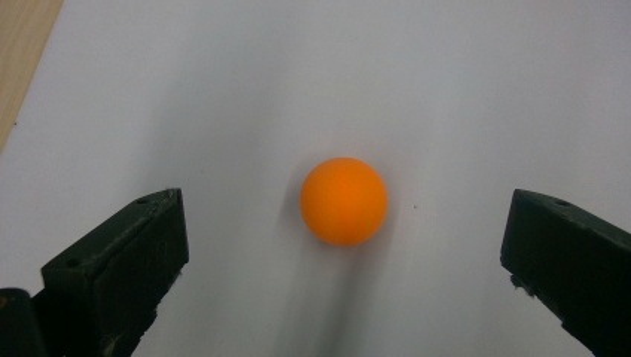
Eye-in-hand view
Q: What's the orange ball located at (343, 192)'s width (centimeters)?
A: 4 centimeters
